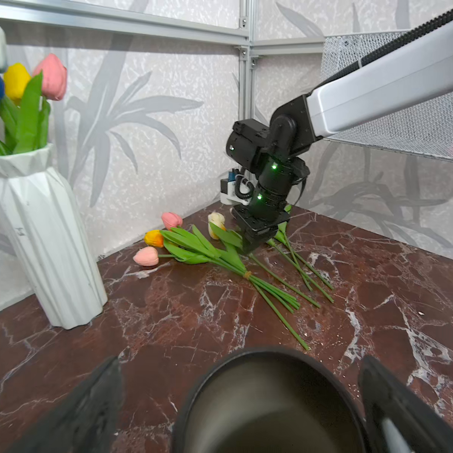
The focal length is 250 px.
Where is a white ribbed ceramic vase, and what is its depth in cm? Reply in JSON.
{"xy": [34, 202], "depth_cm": 29.3}
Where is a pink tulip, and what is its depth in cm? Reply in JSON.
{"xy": [54, 71], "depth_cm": 29.2}
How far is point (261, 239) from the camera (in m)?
0.46
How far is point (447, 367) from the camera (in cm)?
34.0
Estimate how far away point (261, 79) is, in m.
0.72
